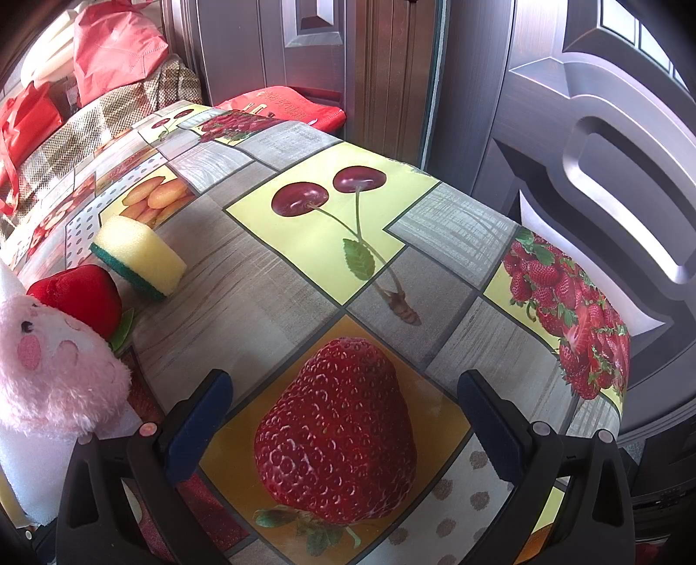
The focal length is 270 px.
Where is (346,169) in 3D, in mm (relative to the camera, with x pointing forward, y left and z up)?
(191, -1, 96)

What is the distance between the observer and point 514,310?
12.2 centimetres

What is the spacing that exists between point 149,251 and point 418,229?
150 millimetres

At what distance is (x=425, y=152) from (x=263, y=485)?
0.369m

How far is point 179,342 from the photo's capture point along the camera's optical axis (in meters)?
0.118

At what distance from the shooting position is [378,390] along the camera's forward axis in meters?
0.107

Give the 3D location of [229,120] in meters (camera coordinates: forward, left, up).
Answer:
(0.278, 0.153, 0.232)

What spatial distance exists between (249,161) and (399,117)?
20.1 cm

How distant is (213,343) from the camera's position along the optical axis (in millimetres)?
118

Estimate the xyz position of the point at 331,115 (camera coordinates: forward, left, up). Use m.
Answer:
(0.475, 0.028, 0.379)

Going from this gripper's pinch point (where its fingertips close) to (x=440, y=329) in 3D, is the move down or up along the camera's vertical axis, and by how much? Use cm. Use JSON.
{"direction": "up", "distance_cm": 2.0}

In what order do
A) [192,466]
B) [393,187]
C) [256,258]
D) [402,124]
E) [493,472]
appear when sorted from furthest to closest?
[402,124], [393,187], [256,258], [493,472], [192,466]

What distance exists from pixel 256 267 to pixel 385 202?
91 mm

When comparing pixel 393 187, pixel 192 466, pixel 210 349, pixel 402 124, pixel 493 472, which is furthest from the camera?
pixel 402 124

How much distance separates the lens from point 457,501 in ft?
0.257

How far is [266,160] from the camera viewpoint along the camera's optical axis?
204 millimetres

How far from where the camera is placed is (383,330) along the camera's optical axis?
0.121 metres

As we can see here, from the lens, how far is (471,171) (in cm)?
37.9

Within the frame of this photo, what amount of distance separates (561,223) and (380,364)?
393 millimetres

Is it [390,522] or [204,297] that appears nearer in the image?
[390,522]

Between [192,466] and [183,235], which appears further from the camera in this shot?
[183,235]

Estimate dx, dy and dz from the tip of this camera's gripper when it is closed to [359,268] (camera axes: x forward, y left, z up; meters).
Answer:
(0.011, -0.006, 0.050)

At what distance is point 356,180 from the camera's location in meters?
0.182

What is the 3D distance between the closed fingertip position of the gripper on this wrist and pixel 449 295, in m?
0.063

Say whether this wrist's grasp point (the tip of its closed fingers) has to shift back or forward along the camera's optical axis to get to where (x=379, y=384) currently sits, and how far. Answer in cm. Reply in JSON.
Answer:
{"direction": "back", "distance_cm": 2.1}

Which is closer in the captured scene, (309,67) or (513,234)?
(513,234)

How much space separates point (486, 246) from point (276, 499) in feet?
0.561
